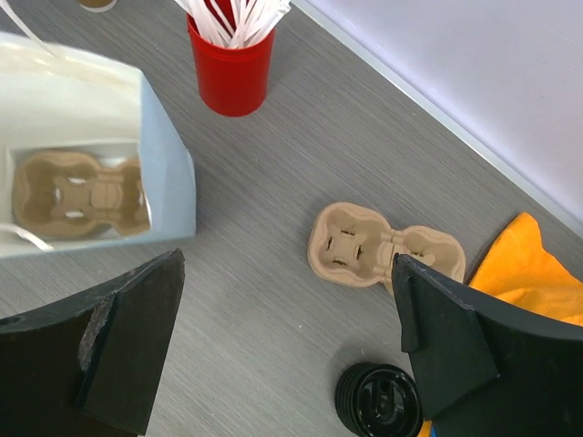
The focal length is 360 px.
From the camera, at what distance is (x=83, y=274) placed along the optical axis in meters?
0.47

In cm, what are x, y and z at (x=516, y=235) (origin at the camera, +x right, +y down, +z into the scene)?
(35.2, 2.7, 55.6)

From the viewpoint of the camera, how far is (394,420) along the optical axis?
41.9cm

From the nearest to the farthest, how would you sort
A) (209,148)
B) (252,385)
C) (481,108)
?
(252,385)
(209,148)
(481,108)

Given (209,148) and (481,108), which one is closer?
(209,148)

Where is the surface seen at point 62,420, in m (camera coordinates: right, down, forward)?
(-0.049, 0.043, 0.075)

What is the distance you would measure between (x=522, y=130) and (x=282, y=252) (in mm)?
426

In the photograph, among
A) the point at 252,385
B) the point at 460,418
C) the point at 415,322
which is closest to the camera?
the point at 460,418

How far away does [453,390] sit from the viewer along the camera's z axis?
9.2 centimetres

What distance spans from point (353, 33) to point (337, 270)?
426 mm

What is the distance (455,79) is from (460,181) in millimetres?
164

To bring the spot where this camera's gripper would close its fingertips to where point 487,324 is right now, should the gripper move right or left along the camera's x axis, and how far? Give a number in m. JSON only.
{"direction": "right", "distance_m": 0.045}

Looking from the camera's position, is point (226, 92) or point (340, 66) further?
point (340, 66)

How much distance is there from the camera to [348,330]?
0.51 meters

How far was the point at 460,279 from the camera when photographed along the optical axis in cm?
47.8

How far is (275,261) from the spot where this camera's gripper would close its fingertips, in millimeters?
365

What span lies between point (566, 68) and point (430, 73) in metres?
0.19

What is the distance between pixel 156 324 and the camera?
119 millimetres

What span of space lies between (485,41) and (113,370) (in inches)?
23.11

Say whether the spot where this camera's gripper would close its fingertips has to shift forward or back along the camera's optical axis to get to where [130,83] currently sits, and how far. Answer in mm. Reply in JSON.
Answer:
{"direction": "forward", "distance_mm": 114}

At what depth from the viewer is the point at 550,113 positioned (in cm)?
51.2

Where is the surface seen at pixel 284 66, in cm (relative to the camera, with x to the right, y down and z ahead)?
(-1.4, -25.1, 58.7)

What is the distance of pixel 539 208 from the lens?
600 millimetres

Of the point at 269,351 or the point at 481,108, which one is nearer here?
the point at 269,351

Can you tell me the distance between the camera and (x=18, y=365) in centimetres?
6.0

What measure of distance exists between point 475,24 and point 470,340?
542 mm

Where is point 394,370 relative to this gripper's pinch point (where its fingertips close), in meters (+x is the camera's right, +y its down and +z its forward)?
(0.127, 0.169, 0.283)
